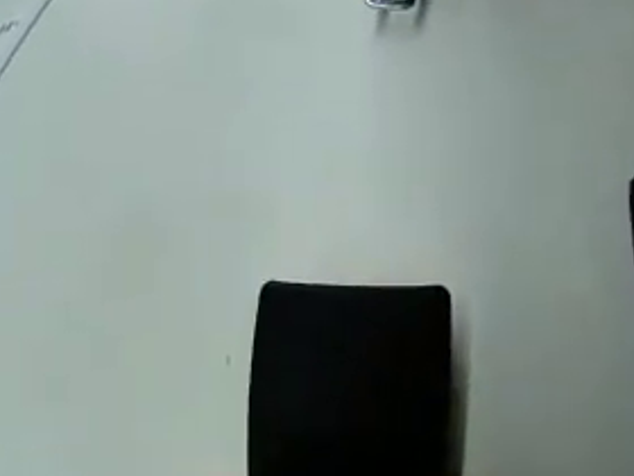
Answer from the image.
Depth to point 553,137, please. I need it in inches. -> 6 in
how far is it point 180,264 to point 592,80
I need it in inches. -> 7 in
How far off is point 540,35 from whoever took this picture, in inches? -> 7 in
Which one is closer to the lens, point 180,62 or point 93,268, in this image? -> point 93,268
Estimate how far point 180,62 lies from point 93,268 in the physical scene. I need it in inches. -> 4 in
Distance between point 191,182 and point 540,35 please
I need it in inches. -> 6 in
What depth would a depth sensor at the camera report for point 180,264, in inches? -> 6 in
